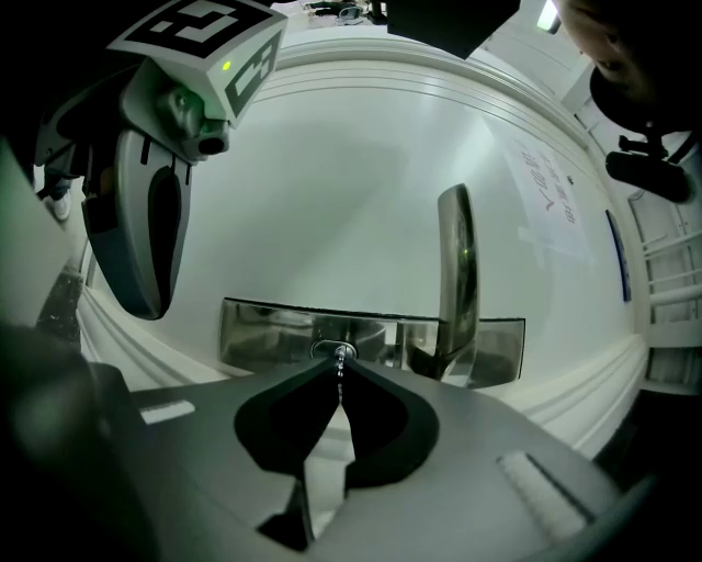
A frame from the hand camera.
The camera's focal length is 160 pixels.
> Distance of the point at column 301, row 301 from camera < 300 mm?
Yes
> Distance of the point at column 325, row 319 from camera < 210 mm?
Yes
> Distance of the point at column 487, row 235 from camera < 370 mm?
Yes
> Distance of the point at column 371, row 213 from camera < 80 mm?
No
> Distance of the point at column 361, row 150 from camera < 500 mm?
Yes
> Distance of the point at column 448, row 280 from camera < 200 mm?
Yes
> depth from camera for the point at column 404, row 314
147 mm
> From the point at column 371, row 213, how far is the point at column 325, row 319?
116 mm
